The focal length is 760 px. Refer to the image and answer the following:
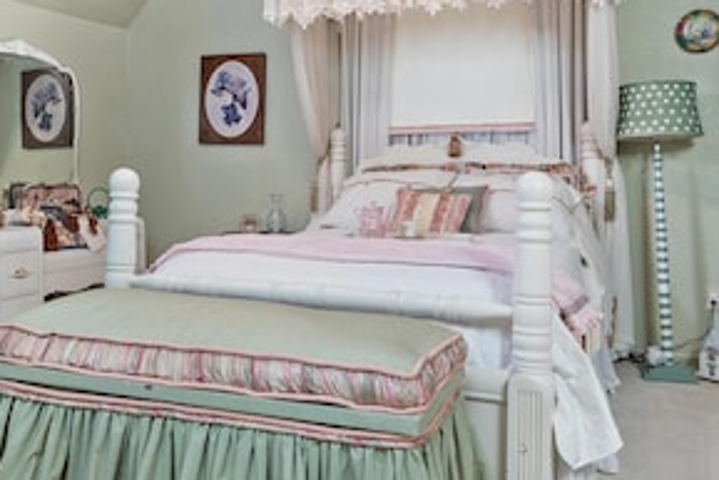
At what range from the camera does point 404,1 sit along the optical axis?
13.8 ft

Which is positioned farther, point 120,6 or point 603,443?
point 120,6

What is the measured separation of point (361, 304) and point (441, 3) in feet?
7.39

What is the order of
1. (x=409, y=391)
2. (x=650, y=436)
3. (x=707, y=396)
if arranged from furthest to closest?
(x=707, y=396) > (x=650, y=436) > (x=409, y=391)

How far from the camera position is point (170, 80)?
569 centimetres

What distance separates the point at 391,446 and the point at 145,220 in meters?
4.42

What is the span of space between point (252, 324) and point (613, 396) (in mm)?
2404

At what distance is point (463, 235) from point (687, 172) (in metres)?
1.61

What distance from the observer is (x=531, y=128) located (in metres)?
4.62

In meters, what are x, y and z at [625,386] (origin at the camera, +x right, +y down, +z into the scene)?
(1.36, 0.75, 4.11)

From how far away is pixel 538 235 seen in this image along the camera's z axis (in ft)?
7.43

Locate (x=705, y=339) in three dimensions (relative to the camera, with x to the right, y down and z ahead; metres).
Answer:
(1.91, 0.54, 4.44)

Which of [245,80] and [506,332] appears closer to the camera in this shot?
[506,332]

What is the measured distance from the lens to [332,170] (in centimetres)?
501

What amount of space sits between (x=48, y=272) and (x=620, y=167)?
11.4ft

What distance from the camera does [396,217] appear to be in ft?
12.9

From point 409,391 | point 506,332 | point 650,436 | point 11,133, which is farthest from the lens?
point 11,133

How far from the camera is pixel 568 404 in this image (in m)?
2.44

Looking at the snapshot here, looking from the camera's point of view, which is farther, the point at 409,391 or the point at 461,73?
the point at 461,73

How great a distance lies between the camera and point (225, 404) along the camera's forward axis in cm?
188

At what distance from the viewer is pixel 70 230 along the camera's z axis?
4.86 metres

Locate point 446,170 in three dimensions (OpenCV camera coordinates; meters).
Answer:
(0.49, -0.41, 4.39)

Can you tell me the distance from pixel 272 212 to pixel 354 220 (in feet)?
4.07
